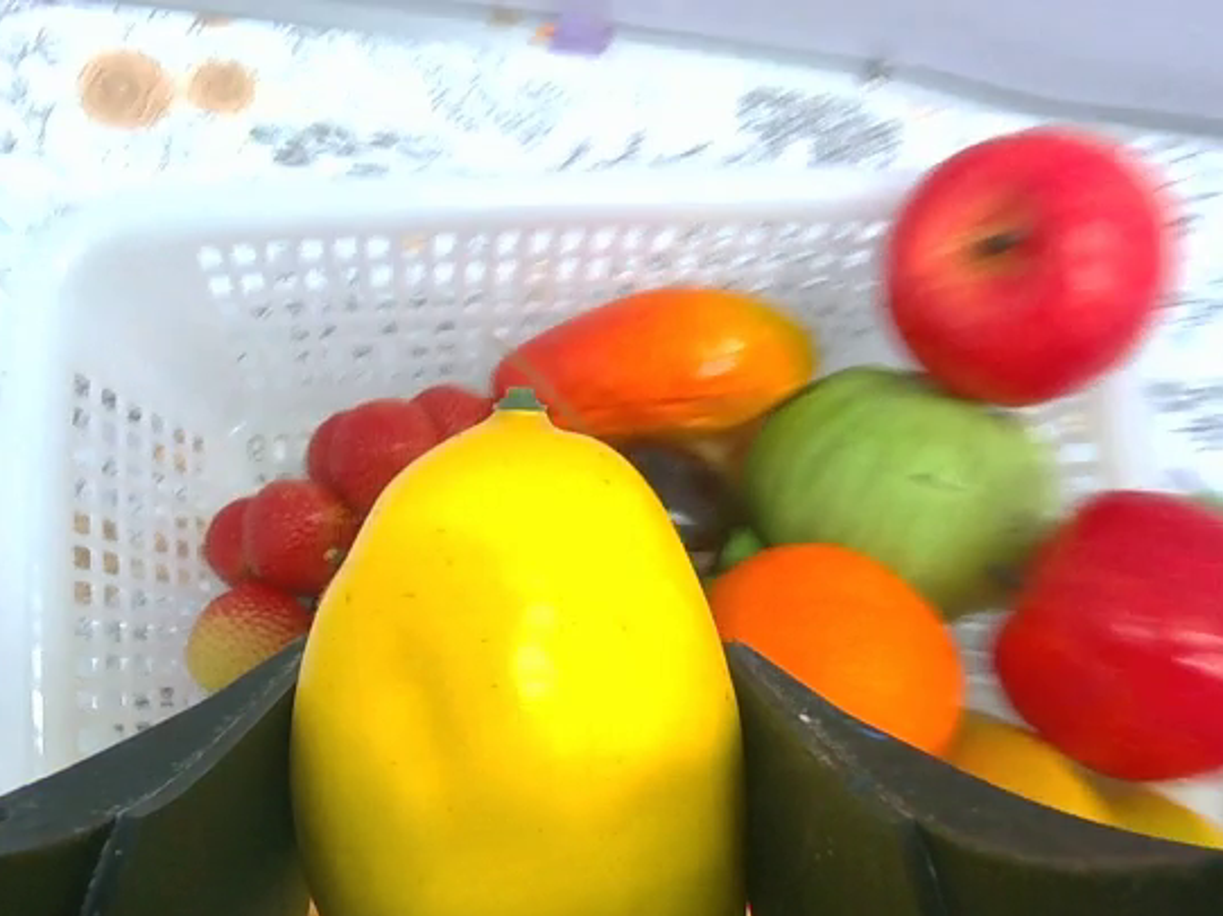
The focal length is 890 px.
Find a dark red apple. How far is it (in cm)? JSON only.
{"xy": [1029, 254], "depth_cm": 23.7}
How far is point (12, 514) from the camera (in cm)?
24.1
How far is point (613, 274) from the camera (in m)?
0.304
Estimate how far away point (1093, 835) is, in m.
0.070
